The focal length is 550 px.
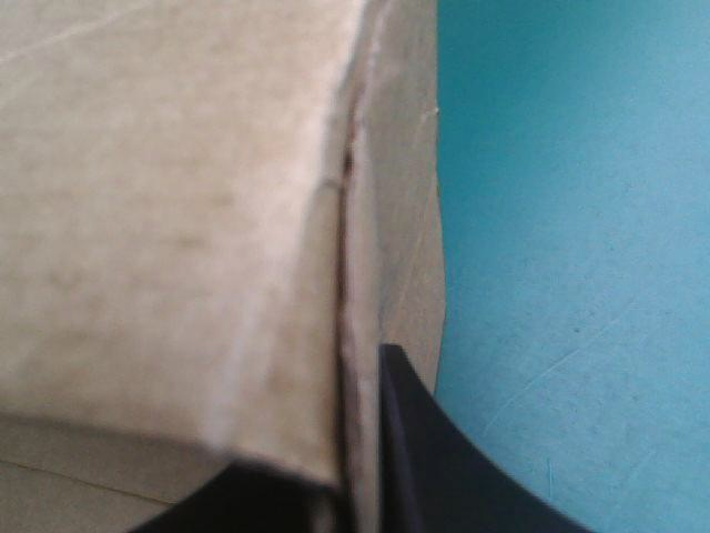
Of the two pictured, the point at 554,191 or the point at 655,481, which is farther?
the point at 554,191

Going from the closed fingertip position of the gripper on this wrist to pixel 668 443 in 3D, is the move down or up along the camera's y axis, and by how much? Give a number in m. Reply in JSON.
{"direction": "down", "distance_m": 0.041}

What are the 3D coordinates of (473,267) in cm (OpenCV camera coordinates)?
(5.4, 1.2, 24.7)

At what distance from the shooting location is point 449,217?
26.2 centimetres

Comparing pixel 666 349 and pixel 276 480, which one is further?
pixel 666 349

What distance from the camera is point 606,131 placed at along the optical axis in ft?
0.861

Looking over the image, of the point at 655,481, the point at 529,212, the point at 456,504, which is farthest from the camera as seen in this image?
the point at 529,212

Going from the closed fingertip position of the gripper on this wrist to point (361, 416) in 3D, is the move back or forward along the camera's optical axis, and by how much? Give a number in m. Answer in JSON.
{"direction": "back", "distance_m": 0.033}

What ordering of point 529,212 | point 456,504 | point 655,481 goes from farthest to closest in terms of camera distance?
point 529,212 → point 655,481 → point 456,504

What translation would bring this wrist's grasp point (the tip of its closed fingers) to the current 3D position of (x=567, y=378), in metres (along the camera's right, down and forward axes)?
(0.083, 0.022, 0.095)

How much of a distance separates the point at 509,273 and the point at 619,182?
0.066 metres

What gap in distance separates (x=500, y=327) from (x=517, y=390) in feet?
0.087

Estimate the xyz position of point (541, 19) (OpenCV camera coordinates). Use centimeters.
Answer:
(10.3, -12.1, 30.3)

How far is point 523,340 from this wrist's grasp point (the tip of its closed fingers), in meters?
0.126

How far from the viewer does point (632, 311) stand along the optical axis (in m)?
0.223

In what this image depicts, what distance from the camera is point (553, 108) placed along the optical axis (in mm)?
275

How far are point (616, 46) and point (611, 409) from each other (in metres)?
0.183

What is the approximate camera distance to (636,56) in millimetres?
277

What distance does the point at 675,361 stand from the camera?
0.211 m

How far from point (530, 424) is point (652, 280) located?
0.078m

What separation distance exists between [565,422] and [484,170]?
0.393ft

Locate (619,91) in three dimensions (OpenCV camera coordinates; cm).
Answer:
(13.0, -7.3, 27.0)

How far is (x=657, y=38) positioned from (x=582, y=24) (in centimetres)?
3.7

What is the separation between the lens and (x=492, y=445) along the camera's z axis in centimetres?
21.2

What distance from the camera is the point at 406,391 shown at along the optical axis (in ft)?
0.317

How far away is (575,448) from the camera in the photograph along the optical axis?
0.674 feet
